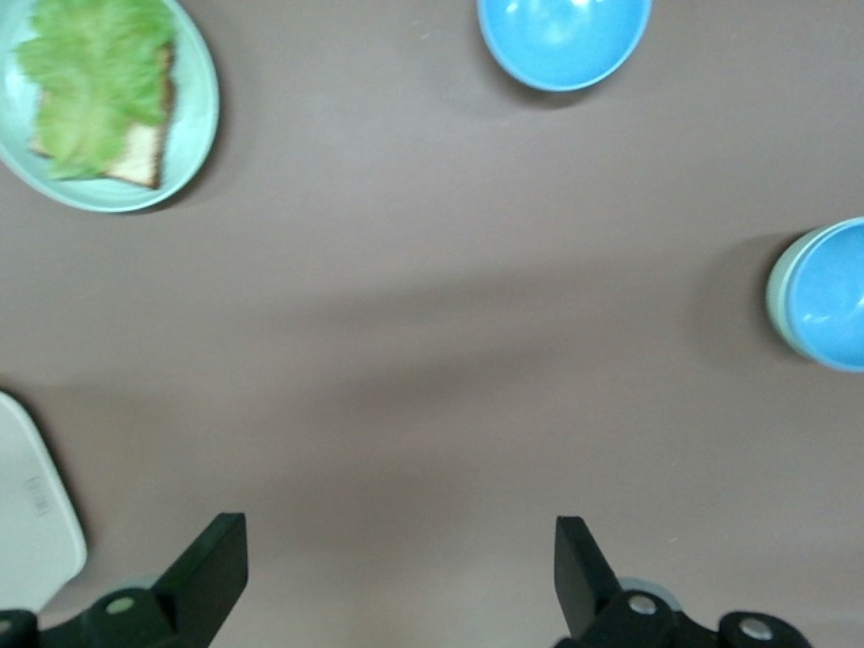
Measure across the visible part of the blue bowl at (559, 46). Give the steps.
Real size ≈ 12.2 cm
Edge pixels: (488, 45), (635, 45)
Size in pixels = 635 - 488 = 147 px
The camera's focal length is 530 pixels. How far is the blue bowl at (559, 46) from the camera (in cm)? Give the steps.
Distance from the camera = focal length * real size / size in pixels = 530 * 12.2 / 147 = 44.0 cm
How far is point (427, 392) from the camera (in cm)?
53.5
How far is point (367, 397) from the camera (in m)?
0.535
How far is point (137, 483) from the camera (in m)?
0.555
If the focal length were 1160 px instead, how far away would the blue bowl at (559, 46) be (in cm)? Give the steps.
Distance from the camera = focal length * real size / size in pixels = 1160 * 12.2 / 147 = 96.3 cm
